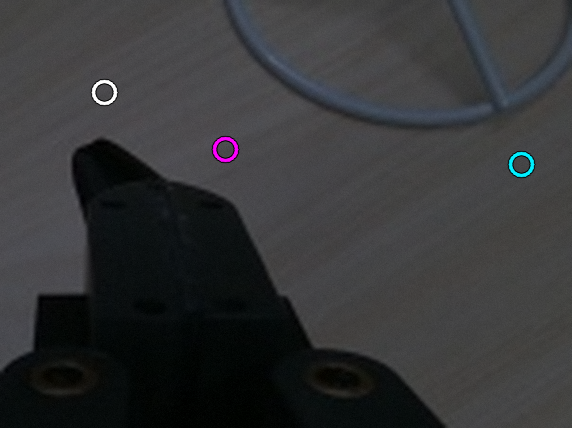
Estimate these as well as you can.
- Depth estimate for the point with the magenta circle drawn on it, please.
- 0.296 m.
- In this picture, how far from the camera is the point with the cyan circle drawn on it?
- 0.312 m.
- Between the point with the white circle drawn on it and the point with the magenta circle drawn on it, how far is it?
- 0.050 m.
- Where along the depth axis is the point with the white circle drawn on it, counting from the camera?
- 0.301 m.
